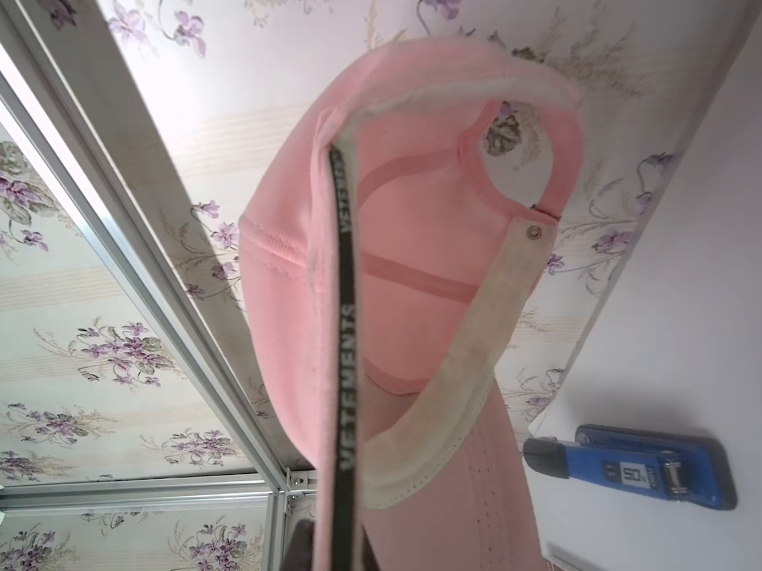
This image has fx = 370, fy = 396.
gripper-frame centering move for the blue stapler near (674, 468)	198 mm to the right, 78 mm down
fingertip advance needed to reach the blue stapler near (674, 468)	94 mm
